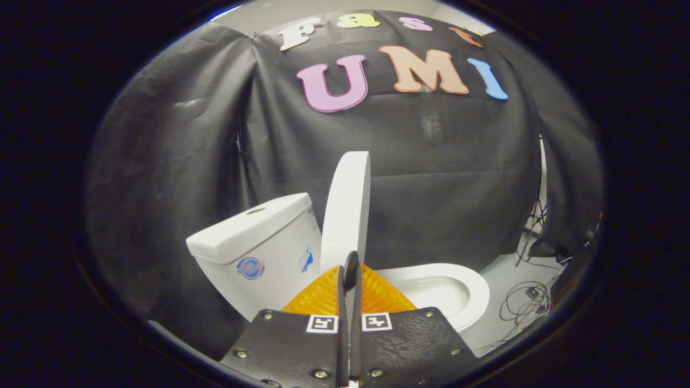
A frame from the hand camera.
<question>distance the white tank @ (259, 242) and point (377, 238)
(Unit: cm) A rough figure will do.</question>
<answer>60 cm</answer>
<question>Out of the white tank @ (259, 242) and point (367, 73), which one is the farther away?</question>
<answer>Point (367, 73)</answer>
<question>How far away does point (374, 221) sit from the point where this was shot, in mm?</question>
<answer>746 mm</answer>
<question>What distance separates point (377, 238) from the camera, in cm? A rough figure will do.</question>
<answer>76 cm</answer>
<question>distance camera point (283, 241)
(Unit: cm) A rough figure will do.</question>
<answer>31 cm</answer>
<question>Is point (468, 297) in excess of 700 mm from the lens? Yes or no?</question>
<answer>No</answer>
